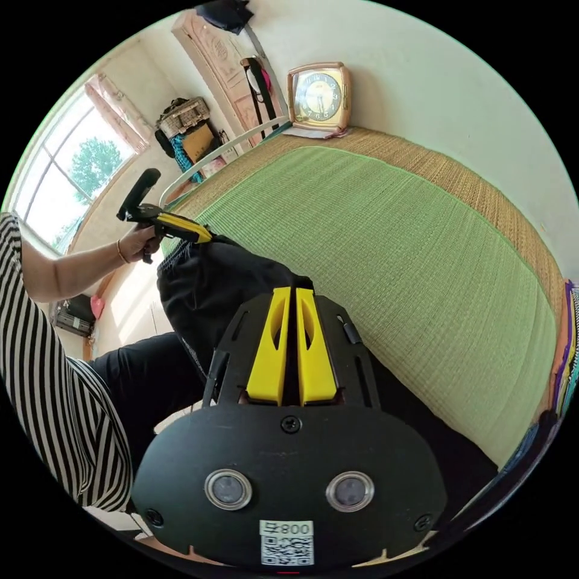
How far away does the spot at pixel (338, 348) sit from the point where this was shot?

That's 7.6 cm.

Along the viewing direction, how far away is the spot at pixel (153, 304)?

115.9 cm or so.

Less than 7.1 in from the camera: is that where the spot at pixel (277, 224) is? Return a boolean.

False

